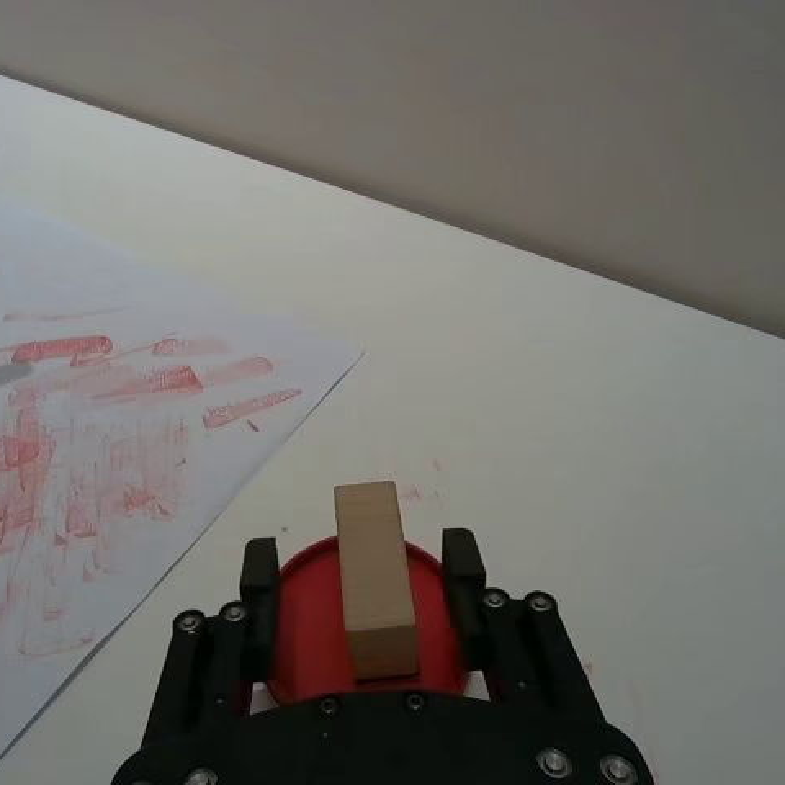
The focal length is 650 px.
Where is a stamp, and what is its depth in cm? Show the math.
Position in the image: (373, 571)
Edge pixels: (366, 482), (385, 679)
Size in pixels = √((385 − 366)² + (679 − 482)²) = 198 px
True size ≈ 4.6 cm
Depth = focal length × true size / size in pixels = 650 × 4.6 / 198 = 15.1 cm
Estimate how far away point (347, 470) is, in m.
0.253
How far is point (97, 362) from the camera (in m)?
0.283
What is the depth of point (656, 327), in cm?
31.7
